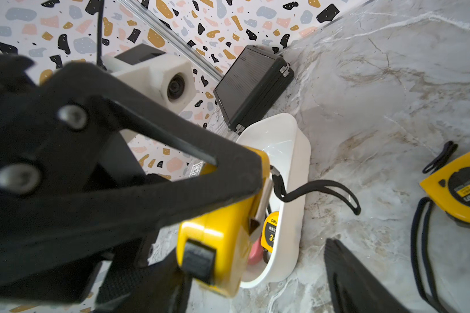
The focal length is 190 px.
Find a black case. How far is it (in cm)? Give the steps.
Pixel: (259, 75)
Endpoints: (224, 120), (275, 55)
Apparent size = sqrt((275 - 224)**2 + (120 - 55)**2) = 83 px
True size ~ 19.6 cm
Depth = focal length * true size / apparent size = 190 * 19.6 / 83 = 44.9 cm
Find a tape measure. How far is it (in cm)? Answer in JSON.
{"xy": [271, 222], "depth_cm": 29.0}
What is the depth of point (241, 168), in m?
0.067
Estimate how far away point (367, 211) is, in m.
0.233
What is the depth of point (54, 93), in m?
0.058
